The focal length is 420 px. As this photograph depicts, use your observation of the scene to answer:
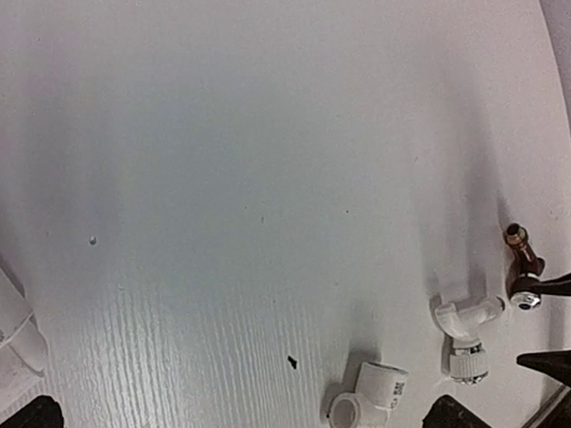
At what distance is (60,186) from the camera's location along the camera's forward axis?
0.207 m

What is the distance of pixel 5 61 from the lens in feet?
0.624

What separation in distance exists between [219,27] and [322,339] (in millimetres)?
231

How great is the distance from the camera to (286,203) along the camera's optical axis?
28.7 centimetres

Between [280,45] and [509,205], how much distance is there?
1.133ft

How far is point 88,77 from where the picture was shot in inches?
8.58

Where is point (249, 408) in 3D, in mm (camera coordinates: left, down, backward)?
(22, 130, -263)

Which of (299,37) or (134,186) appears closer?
(134,186)

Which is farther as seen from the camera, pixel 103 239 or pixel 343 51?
pixel 343 51

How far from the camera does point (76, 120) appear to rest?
0.213 m

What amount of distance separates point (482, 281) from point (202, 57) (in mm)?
358

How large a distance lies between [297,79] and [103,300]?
0.202 meters

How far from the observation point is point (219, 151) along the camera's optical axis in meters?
0.262

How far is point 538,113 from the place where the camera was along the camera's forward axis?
1.801 feet

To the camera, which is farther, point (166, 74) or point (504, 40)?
point (504, 40)

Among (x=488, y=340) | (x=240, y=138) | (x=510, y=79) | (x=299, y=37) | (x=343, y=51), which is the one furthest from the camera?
(x=510, y=79)

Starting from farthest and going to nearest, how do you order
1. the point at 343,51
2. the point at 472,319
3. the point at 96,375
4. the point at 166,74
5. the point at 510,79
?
the point at 510,79
the point at 472,319
the point at 343,51
the point at 166,74
the point at 96,375

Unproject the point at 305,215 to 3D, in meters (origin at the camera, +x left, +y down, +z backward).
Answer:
(-0.014, 0.001, -0.295)

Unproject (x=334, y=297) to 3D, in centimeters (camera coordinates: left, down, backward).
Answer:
(-3.6, 6.1, -30.6)

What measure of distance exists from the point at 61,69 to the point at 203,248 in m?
0.137

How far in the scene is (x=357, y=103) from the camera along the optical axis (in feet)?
1.088

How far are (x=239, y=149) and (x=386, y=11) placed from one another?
218 millimetres

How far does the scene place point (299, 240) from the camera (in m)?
0.291
